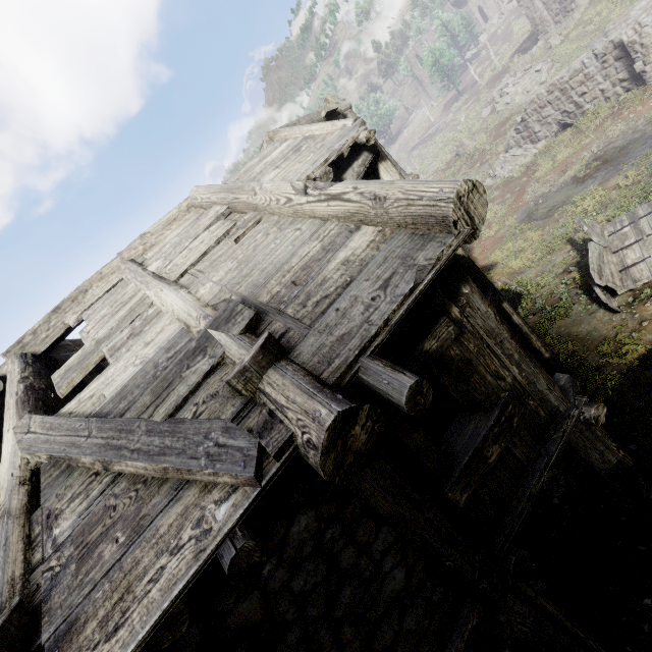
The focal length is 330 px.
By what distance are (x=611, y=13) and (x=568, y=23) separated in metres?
3.51

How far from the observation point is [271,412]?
7.93 feet

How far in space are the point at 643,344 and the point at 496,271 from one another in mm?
7320

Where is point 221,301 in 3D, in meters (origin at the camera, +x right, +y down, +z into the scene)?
(-1.26, -0.30, 3.95)

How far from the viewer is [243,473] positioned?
2.11 m

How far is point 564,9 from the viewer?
28.3 meters

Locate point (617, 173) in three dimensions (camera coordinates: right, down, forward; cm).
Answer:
(1036, -541, 1157)

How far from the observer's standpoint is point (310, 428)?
81.4 inches

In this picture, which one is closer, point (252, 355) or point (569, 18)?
point (252, 355)

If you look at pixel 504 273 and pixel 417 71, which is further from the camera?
pixel 417 71

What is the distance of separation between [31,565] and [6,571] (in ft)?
0.49

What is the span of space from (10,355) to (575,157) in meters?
20.8

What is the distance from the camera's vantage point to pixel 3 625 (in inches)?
82.0

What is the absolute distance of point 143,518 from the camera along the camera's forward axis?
2.38m

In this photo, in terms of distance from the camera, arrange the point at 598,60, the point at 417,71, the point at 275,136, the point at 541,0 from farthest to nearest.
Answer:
the point at 417,71 → the point at 541,0 → the point at 598,60 → the point at 275,136

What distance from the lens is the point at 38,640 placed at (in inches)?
83.4

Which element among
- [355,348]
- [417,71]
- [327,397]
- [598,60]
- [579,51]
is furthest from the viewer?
[417,71]

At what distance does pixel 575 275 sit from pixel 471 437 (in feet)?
27.3

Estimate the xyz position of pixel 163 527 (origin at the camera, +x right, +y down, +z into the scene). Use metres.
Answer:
(-1.12, 1.39, 2.25)

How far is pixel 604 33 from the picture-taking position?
20562 millimetres

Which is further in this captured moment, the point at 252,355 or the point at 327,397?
the point at 252,355

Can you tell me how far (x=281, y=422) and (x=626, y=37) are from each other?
807 inches

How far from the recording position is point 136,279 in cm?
550
